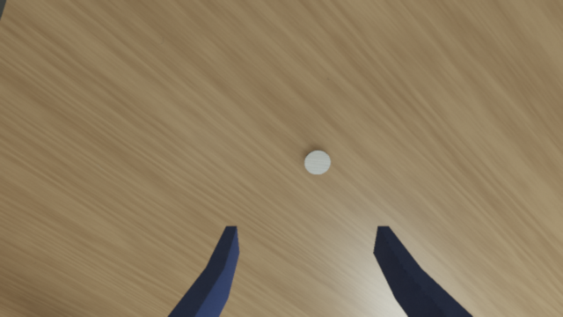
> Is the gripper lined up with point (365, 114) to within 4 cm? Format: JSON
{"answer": false}
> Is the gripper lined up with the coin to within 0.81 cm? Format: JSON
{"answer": false}
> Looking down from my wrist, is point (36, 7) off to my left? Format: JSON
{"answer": true}
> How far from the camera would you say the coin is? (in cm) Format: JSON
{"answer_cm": 17.3}
